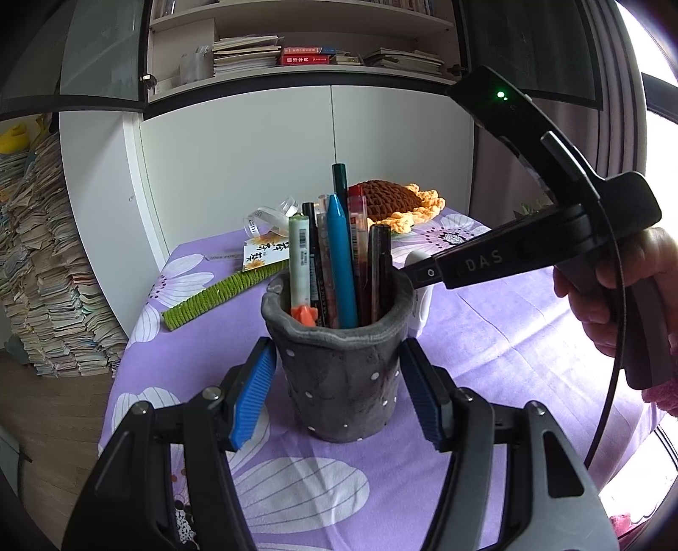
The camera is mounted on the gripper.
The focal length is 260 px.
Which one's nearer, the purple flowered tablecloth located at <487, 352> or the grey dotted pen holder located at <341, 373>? grey dotted pen holder
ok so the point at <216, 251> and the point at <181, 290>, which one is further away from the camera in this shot point at <216, 251>
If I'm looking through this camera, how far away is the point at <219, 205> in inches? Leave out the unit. 24.7
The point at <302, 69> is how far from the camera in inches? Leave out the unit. 20.7
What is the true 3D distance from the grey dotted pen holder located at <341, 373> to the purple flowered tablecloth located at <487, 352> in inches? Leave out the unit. 6.4
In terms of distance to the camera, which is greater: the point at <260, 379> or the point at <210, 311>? point at <210, 311>
